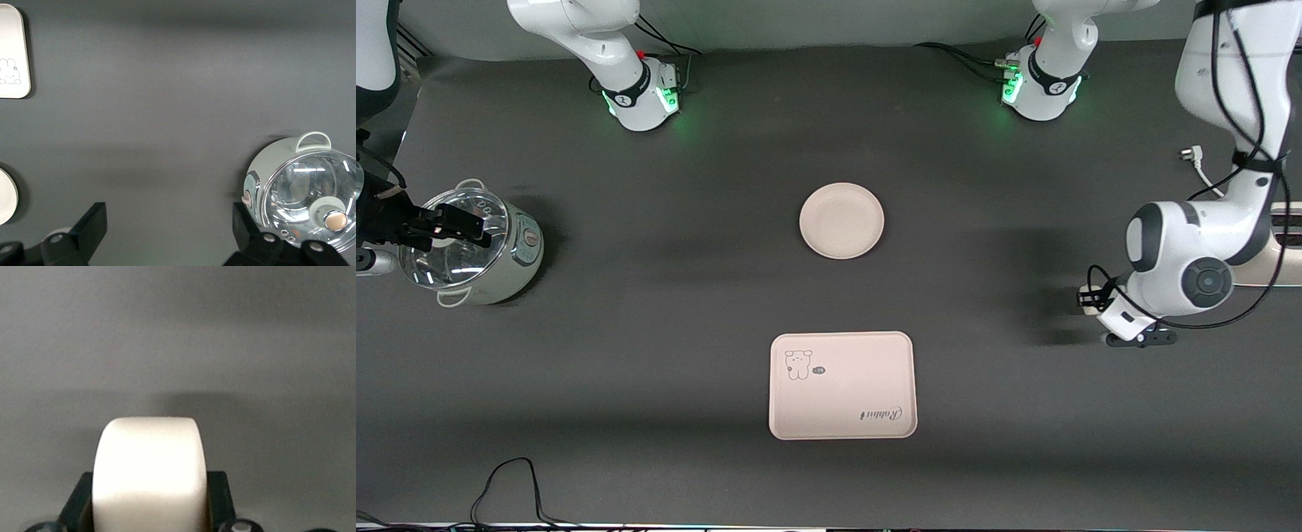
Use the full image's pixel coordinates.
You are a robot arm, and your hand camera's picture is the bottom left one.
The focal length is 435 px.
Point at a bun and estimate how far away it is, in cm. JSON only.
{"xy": [148, 503], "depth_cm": 13.2}
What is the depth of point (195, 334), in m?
0.192
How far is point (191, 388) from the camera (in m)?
0.201
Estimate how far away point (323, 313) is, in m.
0.185
